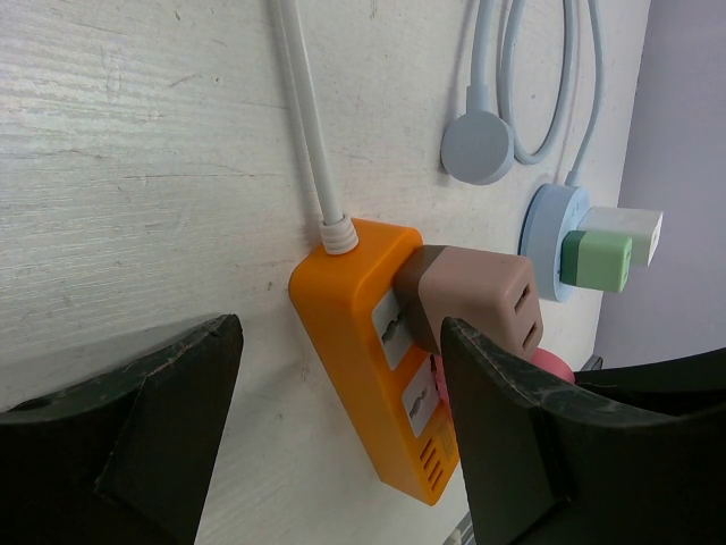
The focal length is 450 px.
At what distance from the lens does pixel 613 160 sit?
23.01 inches

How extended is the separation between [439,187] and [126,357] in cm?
17.8

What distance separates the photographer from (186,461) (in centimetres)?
10.5

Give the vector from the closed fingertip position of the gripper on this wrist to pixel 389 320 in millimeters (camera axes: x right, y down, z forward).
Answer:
(19, 0, 22)

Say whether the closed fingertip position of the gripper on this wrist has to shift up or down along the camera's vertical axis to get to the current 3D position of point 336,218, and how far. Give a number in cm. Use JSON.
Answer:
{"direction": "up", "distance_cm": 3.8}

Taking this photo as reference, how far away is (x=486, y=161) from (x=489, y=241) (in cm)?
9.6

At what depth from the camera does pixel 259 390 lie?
6.57 inches

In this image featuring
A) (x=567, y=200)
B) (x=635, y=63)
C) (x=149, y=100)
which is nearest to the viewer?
(x=149, y=100)

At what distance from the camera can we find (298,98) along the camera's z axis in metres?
0.153

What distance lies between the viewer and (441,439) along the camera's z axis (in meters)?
0.230

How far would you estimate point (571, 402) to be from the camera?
76 mm

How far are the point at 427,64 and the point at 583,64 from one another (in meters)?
0.280

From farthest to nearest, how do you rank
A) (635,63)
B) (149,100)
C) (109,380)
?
(635,63) > (149,100) > (109,380)

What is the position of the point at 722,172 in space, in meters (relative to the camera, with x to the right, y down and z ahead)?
(0.513, -0.146, 0.615)

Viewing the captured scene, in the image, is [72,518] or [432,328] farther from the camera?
[432,328]

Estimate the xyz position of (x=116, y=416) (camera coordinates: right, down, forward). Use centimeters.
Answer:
(-4.0, 2.4, 7.5)

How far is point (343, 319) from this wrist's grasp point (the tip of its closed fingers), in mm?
9

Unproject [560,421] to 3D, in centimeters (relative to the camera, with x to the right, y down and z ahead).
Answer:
(2.9, 2.1, 6.3)

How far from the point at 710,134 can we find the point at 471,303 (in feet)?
2.247

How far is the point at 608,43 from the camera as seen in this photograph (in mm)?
465

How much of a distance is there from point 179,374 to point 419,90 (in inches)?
6.81

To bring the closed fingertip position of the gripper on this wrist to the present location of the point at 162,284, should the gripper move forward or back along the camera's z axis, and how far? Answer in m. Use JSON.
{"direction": "back", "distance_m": 0.019}

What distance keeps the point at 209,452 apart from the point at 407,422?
0.100m

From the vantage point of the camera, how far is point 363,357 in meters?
0.168

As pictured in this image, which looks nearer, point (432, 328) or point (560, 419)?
point (560, 419)

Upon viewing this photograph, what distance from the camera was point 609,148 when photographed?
22.03 inches
